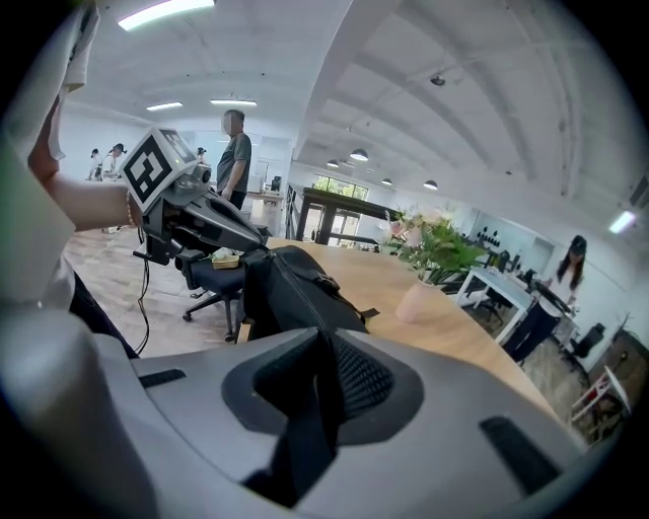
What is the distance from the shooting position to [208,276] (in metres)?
0.820

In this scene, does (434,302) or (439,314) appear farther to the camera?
(434,302)

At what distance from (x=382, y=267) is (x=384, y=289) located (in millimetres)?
205

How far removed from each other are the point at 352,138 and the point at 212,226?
5.556m

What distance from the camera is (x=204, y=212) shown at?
0.144 metres

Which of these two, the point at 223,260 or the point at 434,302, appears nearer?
the point at 434,302

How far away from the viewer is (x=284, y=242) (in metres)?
0.700

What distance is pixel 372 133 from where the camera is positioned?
3738 mm

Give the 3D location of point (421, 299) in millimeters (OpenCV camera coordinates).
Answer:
(247, 114, 355)

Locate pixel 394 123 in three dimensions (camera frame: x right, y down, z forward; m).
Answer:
(1.811, -3.524, 3.088)

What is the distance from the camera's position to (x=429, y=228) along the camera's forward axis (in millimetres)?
283

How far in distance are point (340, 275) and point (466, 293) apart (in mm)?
2942

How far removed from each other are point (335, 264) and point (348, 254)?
5.87 inches

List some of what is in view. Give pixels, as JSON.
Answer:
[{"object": "bag", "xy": [289, 280]}]

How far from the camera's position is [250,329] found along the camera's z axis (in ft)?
0.819

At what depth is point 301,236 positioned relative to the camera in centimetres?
87.5

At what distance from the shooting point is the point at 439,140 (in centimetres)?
314.2

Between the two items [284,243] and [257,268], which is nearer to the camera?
[257,268]
